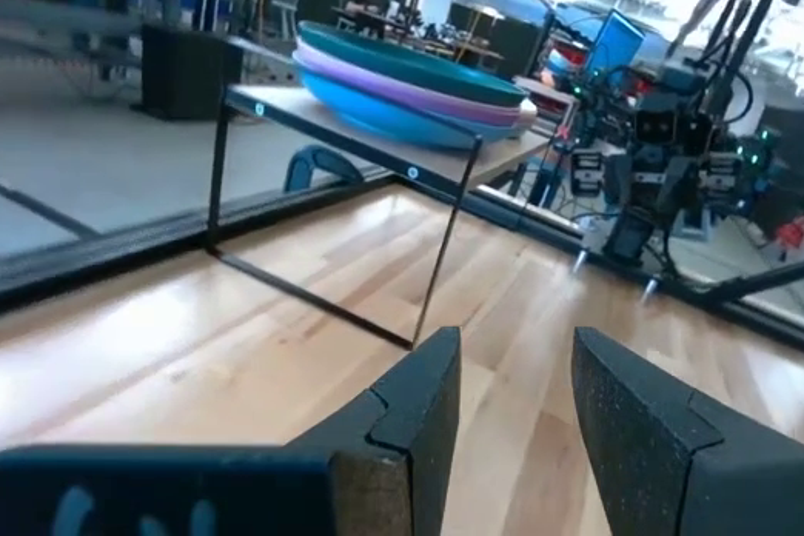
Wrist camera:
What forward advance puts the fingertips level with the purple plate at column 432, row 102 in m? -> 0.274
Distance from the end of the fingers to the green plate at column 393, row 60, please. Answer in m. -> 0.287
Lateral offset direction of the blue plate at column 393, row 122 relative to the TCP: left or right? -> left
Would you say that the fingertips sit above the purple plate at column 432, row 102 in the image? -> no
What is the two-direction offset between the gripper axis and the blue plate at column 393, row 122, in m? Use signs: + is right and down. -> -0.072, -0.028
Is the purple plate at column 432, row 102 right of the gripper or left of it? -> left
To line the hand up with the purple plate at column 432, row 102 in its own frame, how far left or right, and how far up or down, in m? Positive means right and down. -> -0.044, -0.042
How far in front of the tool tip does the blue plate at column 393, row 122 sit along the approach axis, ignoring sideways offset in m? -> 0.277
